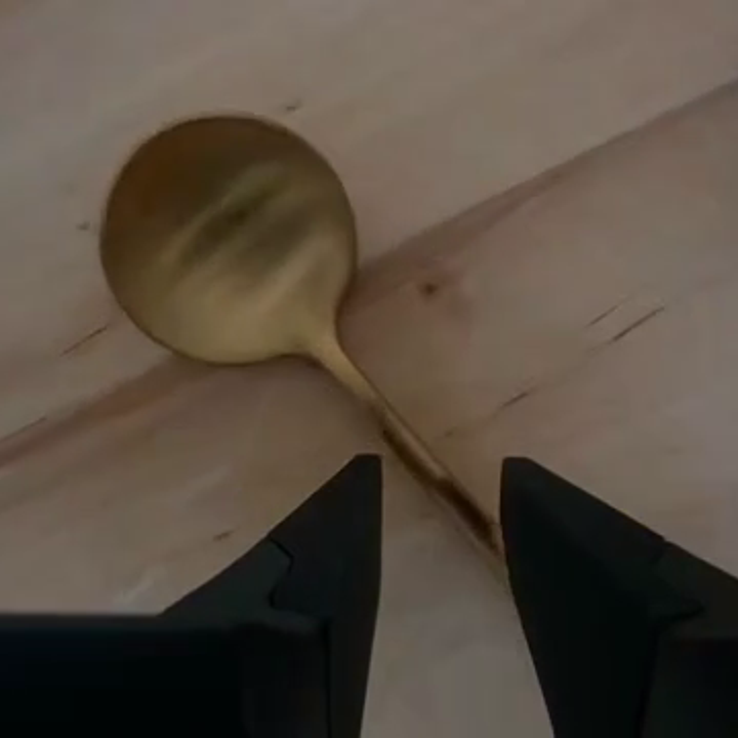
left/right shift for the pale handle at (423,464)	4 millimeters left
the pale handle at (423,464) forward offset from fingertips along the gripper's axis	7 millimeters
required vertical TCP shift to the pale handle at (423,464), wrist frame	1 millimeter up
